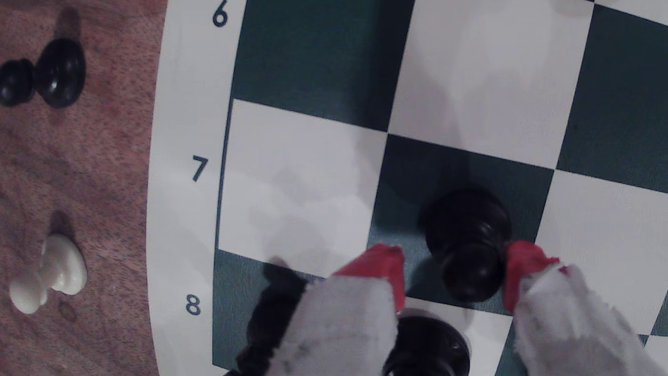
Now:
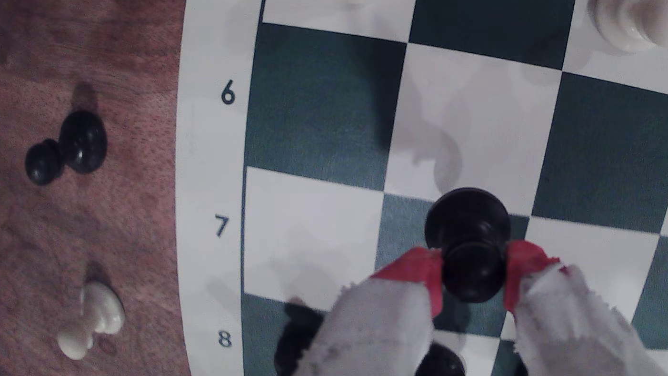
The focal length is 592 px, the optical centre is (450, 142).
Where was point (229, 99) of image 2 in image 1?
[220, 21]
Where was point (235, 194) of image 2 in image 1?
[218, 132]
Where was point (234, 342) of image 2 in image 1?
[203, 309]
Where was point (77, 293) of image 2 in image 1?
[39, 248]
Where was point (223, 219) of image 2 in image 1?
[201, 161]
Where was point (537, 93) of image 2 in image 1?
[566, 26]
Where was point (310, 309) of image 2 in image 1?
[292, 271]
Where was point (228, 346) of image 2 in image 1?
[196, 314]
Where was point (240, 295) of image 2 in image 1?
[214, 254]
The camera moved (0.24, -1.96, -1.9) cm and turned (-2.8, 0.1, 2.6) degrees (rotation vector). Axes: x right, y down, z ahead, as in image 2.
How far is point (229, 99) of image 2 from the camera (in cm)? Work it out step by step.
In image 1: (220, 21)
Lens distortion: too large to triangulate
Depth by eye ≈ 13.6 cm
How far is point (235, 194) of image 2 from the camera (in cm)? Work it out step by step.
In image 1: (218, 132)
Lens distortion: too large to triangulate
Depth by eye ≈ 14.3 cm
